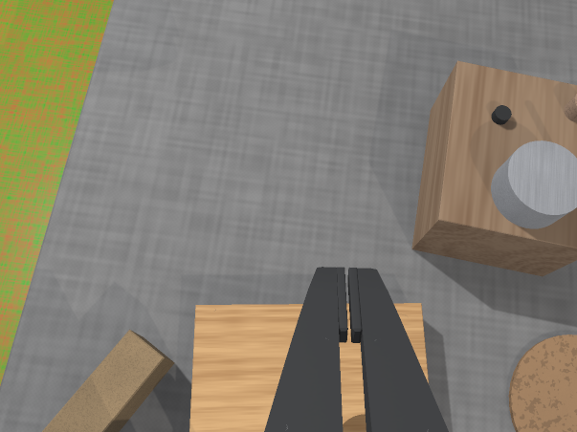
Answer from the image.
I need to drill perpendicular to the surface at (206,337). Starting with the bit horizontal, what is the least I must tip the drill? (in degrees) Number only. 90
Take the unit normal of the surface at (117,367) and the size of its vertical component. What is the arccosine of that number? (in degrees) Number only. 0
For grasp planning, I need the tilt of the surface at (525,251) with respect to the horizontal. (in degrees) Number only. 90
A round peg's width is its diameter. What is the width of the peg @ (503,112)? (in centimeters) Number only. 1
